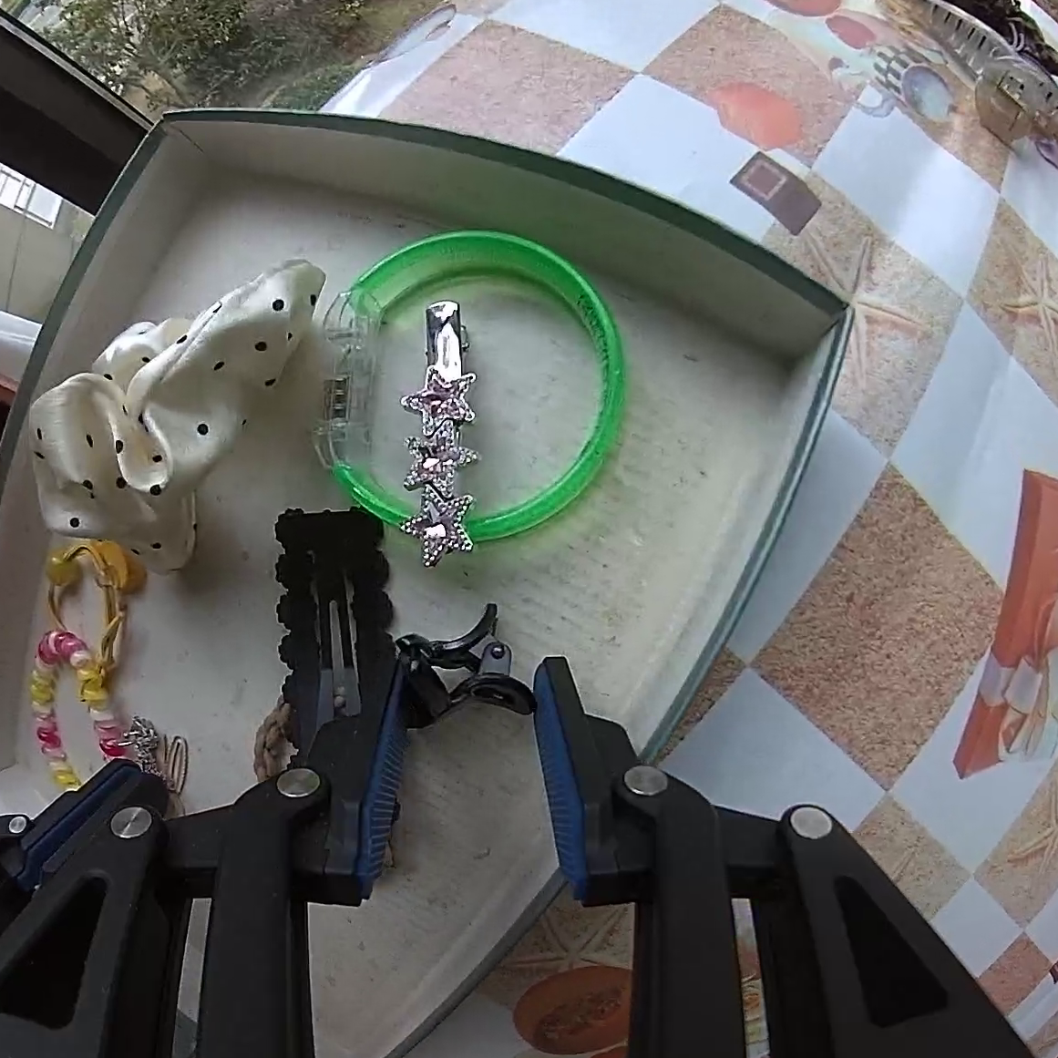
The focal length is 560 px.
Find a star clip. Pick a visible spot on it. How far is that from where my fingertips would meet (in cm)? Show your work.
Where the fingertips would meet: at (472, 691), depth ≈ 12.9 cm
Star clip: at (434, 525), depth ≈ 11.8 cm
Ahead = object depth - fingertip depth = 11.8 - 12.9 = -1.1 cm
Right of the fingertips ≈ -0.8 cm
Down from the fingertips ≈ -3.9 cm
Total distance = √(ahead² + right² + down²) = √((-1.1)² + (-0.8)² + (-3.9)²) = 4.1 cm
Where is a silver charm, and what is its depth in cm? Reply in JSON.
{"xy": [438, 455], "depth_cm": 12.0}
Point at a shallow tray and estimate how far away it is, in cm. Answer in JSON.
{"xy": [636, 582], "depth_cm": 13.0}
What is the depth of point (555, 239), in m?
0.127
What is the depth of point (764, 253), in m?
0.092
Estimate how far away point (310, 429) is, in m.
0.148
